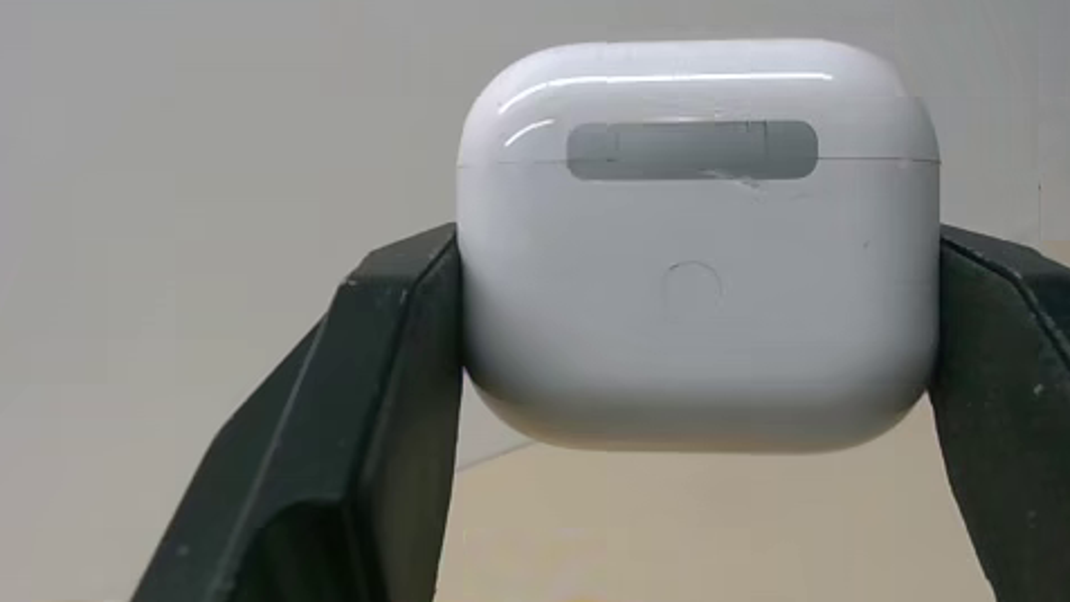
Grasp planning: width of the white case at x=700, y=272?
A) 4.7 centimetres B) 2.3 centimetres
A) 4.7 centimetres
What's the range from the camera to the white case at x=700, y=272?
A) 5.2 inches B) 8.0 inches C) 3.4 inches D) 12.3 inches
C) 3.4 inches
